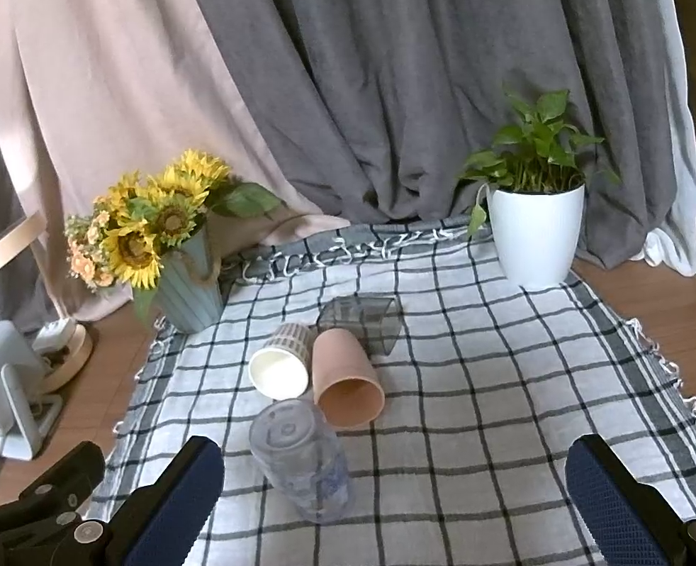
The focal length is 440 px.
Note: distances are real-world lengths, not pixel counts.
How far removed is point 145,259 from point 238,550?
14.99 inches

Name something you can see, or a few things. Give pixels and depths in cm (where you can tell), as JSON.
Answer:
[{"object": "clear ribbed plastic cup", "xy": [302, 460]}, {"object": "dark clear square container", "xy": [361, 320]}, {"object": "black-and-white checked cloth", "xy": [458, 453], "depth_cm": 40.1}]

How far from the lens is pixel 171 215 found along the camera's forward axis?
21.94 inches

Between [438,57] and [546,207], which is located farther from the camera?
[438,57]

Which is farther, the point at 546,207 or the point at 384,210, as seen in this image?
the point at 384,210

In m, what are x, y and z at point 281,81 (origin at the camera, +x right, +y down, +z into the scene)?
(-0.107, -0.306, 0.611)

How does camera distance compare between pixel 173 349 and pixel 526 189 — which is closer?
pixel 526 189

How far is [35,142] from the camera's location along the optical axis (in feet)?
2.192

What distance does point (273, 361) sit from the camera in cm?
50.4

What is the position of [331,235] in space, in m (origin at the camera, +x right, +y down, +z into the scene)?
(-0.031, -0.085, 0.788)

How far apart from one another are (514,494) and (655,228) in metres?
0.486

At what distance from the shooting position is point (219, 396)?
0.553m

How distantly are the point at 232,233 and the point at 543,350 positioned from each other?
56.2cm

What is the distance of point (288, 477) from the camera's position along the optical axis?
1.036 ft

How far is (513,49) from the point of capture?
1.734 ft

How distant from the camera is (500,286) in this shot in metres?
0.614

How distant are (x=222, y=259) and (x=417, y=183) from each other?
38.1 cm

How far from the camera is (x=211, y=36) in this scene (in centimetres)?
64.2
